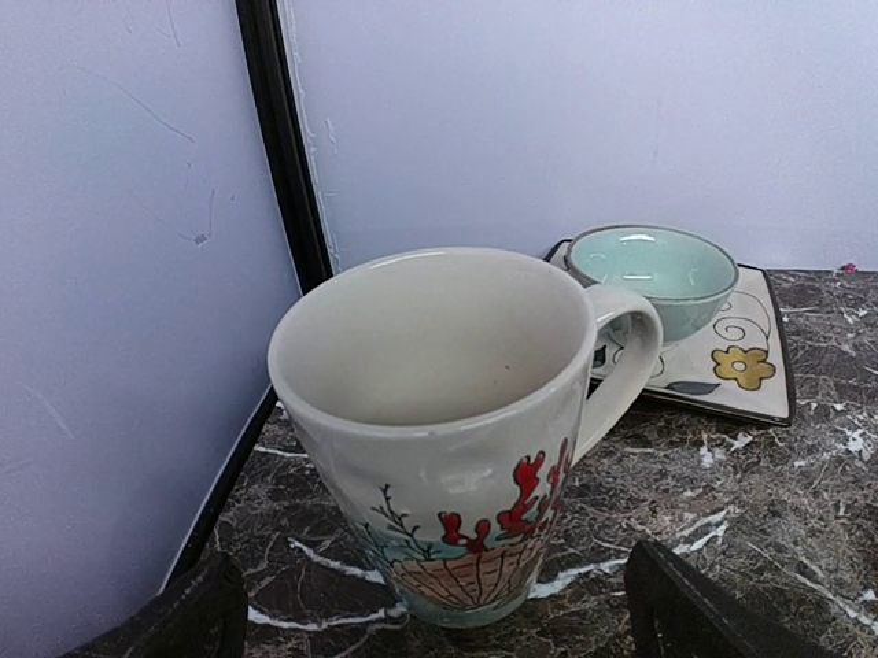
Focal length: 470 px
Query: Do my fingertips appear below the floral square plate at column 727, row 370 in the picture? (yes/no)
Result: Yes.
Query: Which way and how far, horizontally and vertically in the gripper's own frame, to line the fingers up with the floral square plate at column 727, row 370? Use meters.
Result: Move the gripper 0.200 m right and 0.049 m down.
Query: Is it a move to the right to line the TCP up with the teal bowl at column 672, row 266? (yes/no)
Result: yes
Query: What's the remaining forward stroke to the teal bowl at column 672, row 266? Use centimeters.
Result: 24.4 cm or so.
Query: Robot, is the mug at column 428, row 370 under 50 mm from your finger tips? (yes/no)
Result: no
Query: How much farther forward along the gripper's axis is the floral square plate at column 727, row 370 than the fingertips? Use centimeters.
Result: Looks like 17.8 cm.
